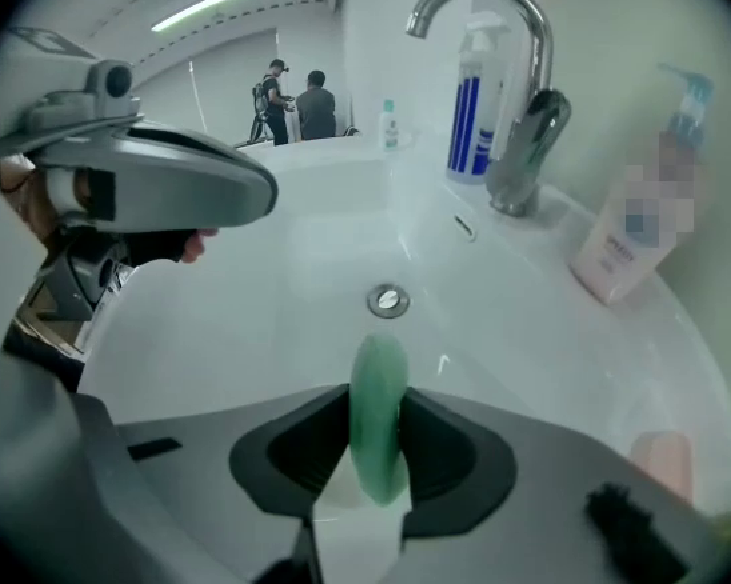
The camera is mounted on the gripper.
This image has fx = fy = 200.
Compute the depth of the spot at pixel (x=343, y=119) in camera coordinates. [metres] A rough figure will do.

Roughly 2.09 m

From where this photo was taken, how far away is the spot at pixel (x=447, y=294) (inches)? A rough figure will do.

Roughly 10 in

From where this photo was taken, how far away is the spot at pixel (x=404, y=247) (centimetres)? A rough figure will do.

Roughly 37 cm

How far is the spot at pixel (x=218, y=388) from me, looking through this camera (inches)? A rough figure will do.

Roughly 9 in

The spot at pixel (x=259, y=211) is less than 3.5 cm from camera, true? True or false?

False

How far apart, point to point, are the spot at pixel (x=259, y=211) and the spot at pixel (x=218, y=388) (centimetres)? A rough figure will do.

Roughly 26 cm

